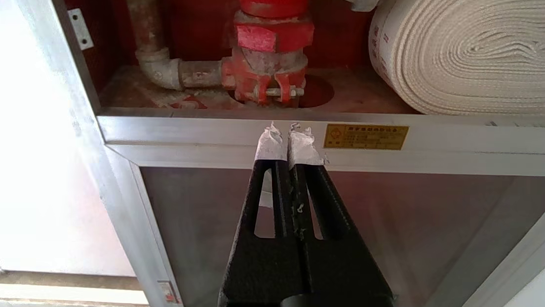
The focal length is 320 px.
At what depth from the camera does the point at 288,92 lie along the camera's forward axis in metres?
0.367

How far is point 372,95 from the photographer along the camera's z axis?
41.5cm

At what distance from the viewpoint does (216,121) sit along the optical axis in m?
0.360

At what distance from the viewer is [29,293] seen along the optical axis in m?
1.036

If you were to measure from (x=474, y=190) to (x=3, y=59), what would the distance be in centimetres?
78.1

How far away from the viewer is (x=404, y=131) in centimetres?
36.2

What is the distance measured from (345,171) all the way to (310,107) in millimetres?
89

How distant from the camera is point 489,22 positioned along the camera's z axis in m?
0.328

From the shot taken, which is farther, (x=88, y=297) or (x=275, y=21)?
(x=88, y=297)

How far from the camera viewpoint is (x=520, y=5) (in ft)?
1.044

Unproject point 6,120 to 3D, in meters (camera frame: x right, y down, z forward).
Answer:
(-0.545, -0.067, 0.626)

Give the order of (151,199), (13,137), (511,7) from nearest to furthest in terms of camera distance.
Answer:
(511,7) < (151,199) < (13,137)

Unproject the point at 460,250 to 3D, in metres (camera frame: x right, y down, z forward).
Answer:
(0.298, 0.154, 0.517)

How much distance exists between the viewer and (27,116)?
619 mm

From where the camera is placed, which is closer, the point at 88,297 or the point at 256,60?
the point at 256,60

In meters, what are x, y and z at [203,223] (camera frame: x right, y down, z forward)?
(-0.105, 0.105, 0.479)

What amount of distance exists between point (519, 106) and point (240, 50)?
330 millimetres

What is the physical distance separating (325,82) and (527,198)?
0.309 metres

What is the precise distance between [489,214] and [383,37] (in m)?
0.298

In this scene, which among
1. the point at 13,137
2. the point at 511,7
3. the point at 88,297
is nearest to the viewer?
the point at 511,7

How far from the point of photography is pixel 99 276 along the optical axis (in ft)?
3.310

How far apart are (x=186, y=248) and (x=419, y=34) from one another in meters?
0.447

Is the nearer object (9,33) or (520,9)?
(520,9)
